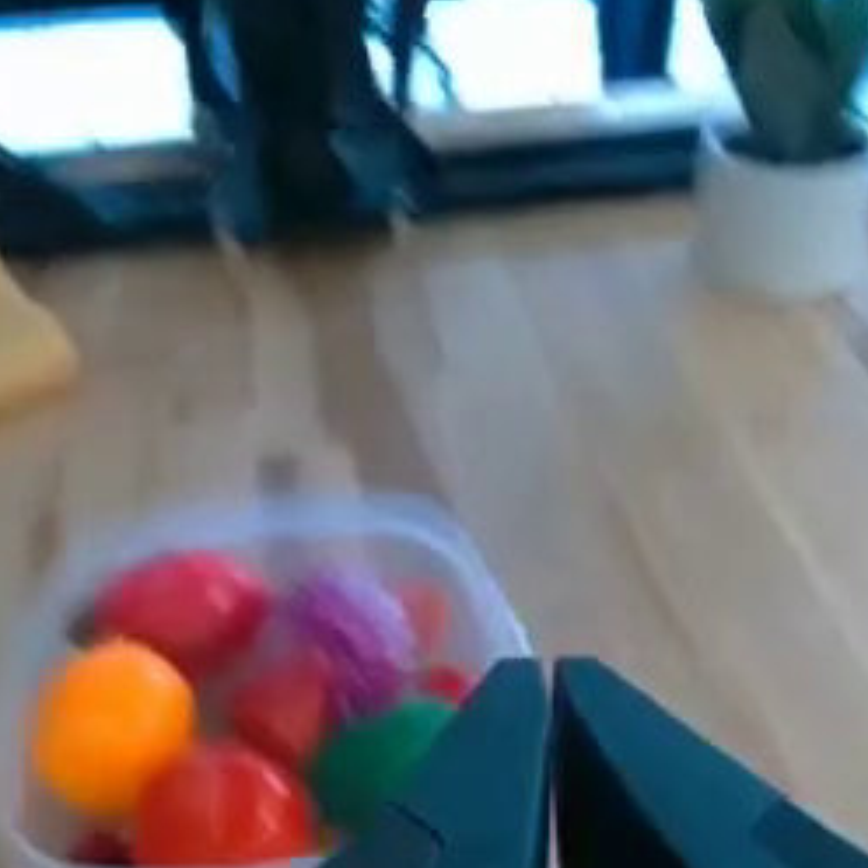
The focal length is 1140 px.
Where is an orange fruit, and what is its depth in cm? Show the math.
Position in the image: (117, 712)
Edge pixels: (46, 788), (164, 663)
Apparent span = sqrt((164 - 46)^2 + (788 - 663)^2) = 172 px
Real span ≈ 5.3 cm
Depth = focal length * real span / apparent span = 1140 * 5.3 / 172 = 35.1 cm
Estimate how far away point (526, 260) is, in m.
0.701
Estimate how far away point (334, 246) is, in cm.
71.5
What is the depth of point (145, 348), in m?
0.623
